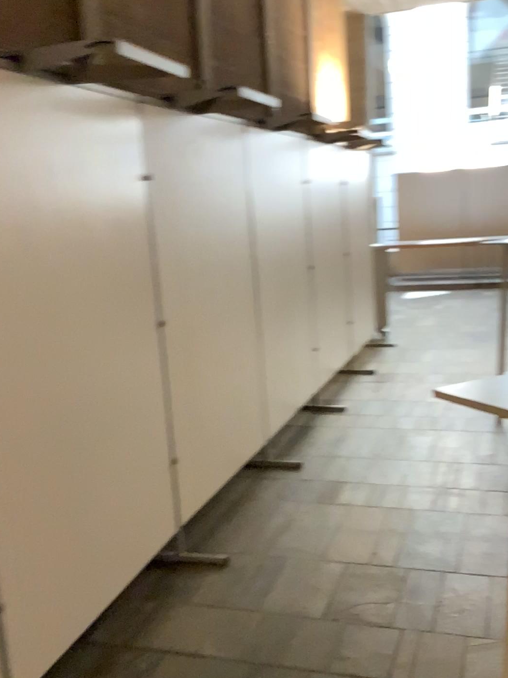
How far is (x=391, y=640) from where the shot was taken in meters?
2.68

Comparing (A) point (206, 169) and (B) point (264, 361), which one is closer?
(A) point (206, 169)

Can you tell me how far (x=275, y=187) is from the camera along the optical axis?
445cm

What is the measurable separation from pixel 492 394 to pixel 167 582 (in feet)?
7.60

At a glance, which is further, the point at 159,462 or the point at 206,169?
the point at 206,169

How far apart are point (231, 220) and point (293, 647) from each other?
2128mm

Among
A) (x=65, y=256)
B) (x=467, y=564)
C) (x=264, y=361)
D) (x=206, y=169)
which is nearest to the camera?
(x=65, y=256)

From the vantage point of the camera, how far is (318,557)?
3378mm

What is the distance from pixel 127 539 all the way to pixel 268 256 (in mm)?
1890

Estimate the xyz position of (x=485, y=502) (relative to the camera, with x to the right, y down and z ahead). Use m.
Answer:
(1.13, 0.80, 3.80)

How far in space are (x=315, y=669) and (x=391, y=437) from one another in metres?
2.49

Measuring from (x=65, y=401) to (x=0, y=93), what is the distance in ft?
3.17

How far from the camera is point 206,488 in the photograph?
3.77m

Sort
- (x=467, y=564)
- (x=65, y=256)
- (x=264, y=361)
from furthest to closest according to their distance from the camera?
(x=264, y=361), (x=467, y=564), (x=65, y=256)

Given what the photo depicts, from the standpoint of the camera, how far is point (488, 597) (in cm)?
294

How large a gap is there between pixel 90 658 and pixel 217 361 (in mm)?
1562

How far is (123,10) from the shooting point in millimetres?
3463

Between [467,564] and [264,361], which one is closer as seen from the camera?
[467,564]

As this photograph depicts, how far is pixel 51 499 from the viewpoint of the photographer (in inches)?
96.5

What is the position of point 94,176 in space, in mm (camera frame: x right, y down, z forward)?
(-556, -564, 2709)

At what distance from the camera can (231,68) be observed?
4286 mm

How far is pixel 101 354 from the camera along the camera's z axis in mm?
2779

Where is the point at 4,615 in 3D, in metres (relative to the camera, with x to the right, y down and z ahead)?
(-0.70, 0.78, 2.21)
